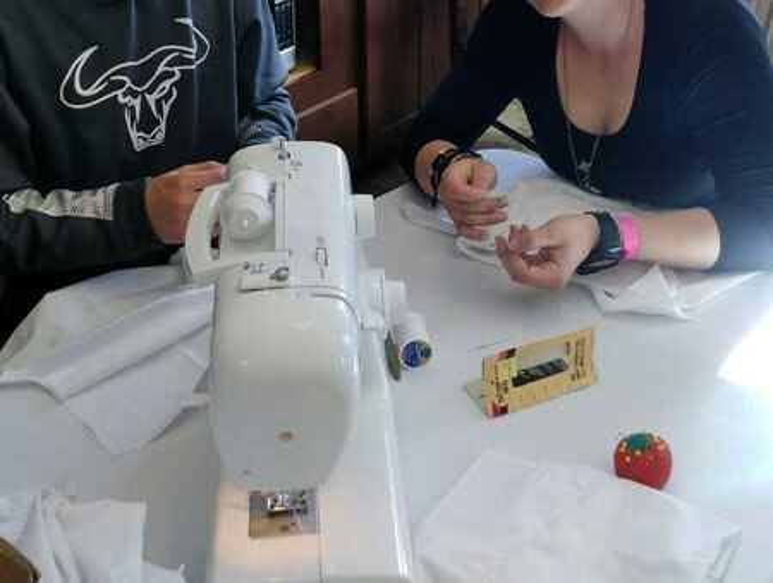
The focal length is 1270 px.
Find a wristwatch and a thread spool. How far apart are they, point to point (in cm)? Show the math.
Wristwatch: pixel (603, 246), depth ≈ 119.1 cm
Thread spool: pixel (413, 341), depth ≈ 109.7 cm
Offset in the image plane ≈ 20.0 cm
Depth offset = 119.1 − 109.7 = 9.4 cm
Total distance = √(offset in the image plane² + depth offset²) = √(20.0² + 9.4²) = 22.1 cm
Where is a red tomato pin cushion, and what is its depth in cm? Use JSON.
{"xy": [643, 460], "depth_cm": 99.0}
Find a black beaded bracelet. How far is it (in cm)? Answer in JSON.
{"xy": [445, 164], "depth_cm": 132.6}
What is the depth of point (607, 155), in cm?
133.6
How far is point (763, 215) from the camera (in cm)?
121.8
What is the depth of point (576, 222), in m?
1.191
